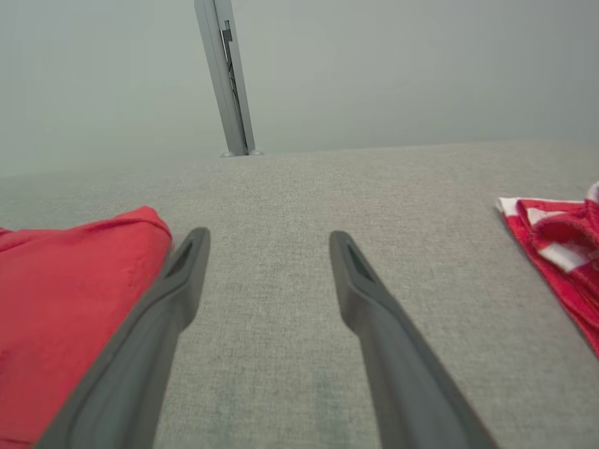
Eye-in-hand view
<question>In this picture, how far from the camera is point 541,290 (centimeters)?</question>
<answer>19.2</answer>
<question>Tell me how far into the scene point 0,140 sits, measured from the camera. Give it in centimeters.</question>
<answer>68.9</answer>
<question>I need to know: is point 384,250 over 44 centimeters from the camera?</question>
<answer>no</answer>
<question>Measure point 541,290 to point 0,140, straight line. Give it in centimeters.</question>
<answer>105.7</answer>
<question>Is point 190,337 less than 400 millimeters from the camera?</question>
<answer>yes</answer>
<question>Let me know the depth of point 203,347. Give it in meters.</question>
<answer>0.173</answer>
